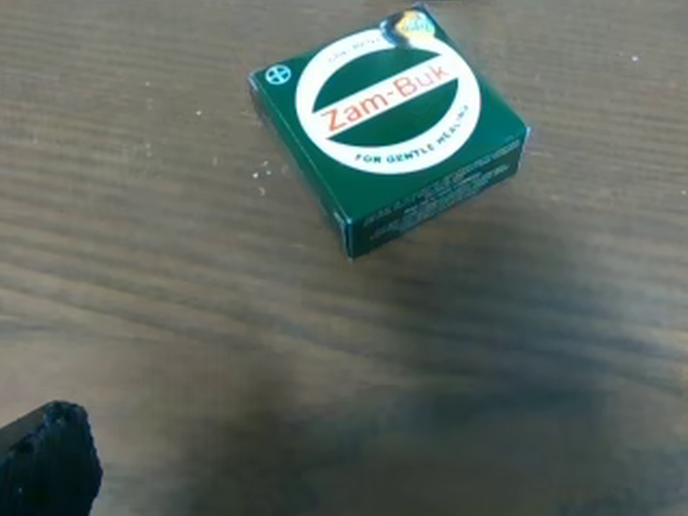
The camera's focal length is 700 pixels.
How far apart are the fingertips and the green Zam-Buk box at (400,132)? [millimetres] Format: JSON
Answer: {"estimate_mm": 125}
